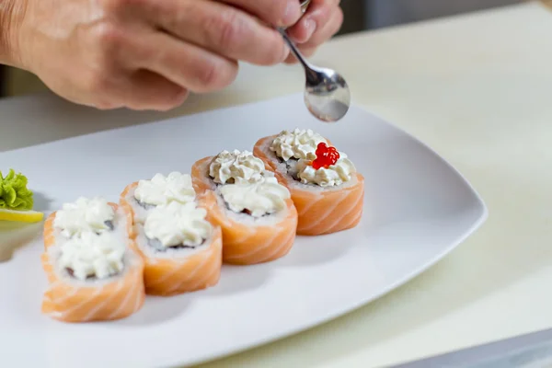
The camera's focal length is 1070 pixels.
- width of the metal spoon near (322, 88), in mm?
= 22
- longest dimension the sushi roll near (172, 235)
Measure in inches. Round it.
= 2
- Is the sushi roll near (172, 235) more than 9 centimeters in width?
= No.
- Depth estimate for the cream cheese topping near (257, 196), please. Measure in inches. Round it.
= 20
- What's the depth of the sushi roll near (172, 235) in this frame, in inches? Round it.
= 19
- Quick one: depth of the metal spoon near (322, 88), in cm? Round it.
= 52
